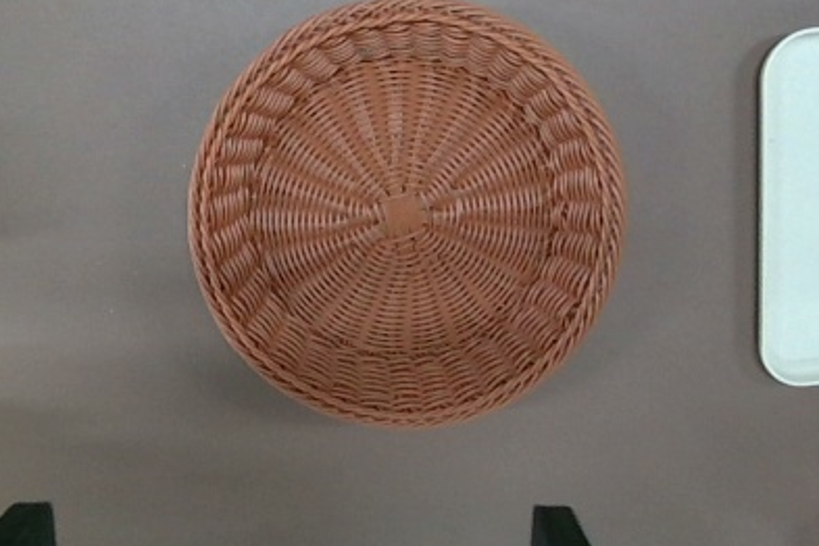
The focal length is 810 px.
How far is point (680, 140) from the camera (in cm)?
58.5
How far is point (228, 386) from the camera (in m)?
0.62
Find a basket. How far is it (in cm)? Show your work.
Pixel: (407, 205)
Endpoints: (190, 211), (624, 211)
Span in the image = 624 − 190 = 434 px
Physical span ≈ 28.9 cm
Depth = focal length × physical span ÷ span in the image = 810 × 28.9 ÷ 434 = 53.9 cm
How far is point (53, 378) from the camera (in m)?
0.62
